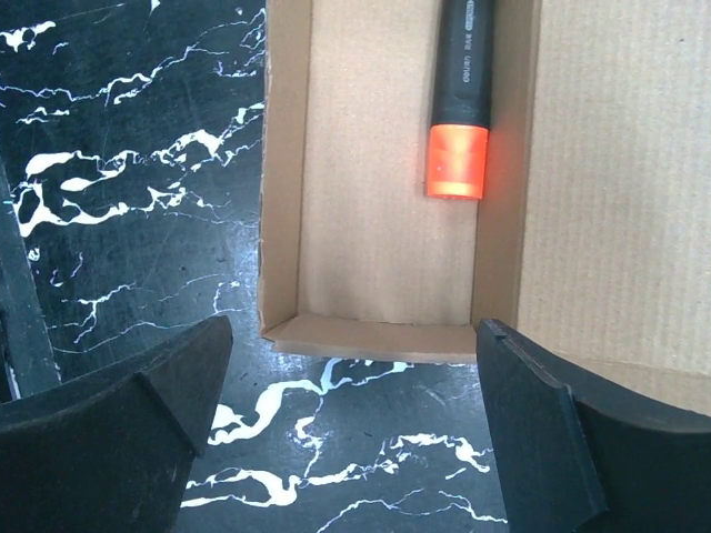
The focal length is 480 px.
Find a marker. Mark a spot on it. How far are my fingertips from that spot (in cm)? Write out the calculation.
Where the fingertips would meet: at (349, 328), depth ~ 14.9 cm
Marker: at (457, 100), depth ~ 22.1 cm
Forward = object depth - fingertip depth = 22.1 - 14.9 = 7.2 cm
Right of the fingertips ~ 4.5 cm
Down from the fingertips ~ -9.6 cm
Total distance = sqrt(forward**2 + right**2 + down**2) = sqrt(7.2**2 + 4.5**2 + (-9.6)**2) = 12.8 cm
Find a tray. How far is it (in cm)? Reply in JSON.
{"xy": [381, 222], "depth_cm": 24.1}
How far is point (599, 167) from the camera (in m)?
0.176
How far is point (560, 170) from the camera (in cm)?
18.2
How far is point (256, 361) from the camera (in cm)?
24.8
